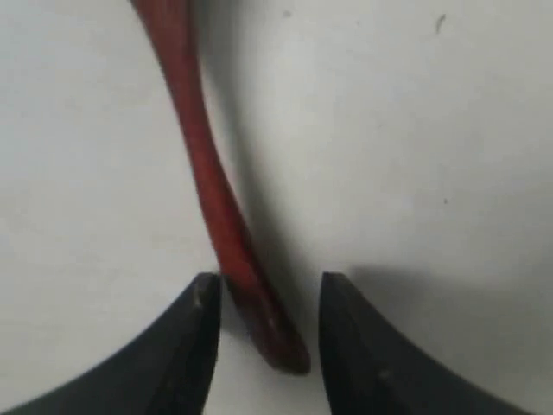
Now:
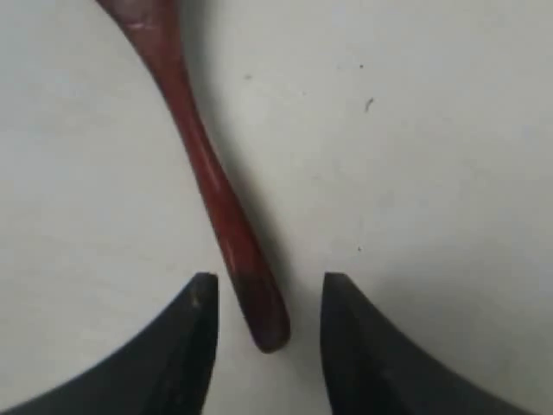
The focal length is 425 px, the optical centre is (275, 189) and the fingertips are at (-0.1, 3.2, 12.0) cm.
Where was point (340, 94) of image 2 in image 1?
[402, 18]
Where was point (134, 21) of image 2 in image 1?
out of view
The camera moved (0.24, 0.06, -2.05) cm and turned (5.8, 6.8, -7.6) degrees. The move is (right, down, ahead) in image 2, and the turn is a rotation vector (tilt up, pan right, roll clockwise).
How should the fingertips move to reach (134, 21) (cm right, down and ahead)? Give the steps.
Match in image 1: out of view, so can't triangulate
Depth ≈ 11.3 cm
Right of the camera = (x - centre x) · depth / focal length = (134 - 275) · 11.3 / 425 = -3.7 cm
Down from the camera = (y - centre y) · depth / focal length = (21 - 189) · 11.3 / 425 = -4.5 cm
Offset = (right, down, depth) - fingertips = (-3.7, -4.5, 11.3) - (-0.1, 3.2, 12.0) = (-3.6, -7.7, -0.7) cm
Is that point where the fingertips would close? no
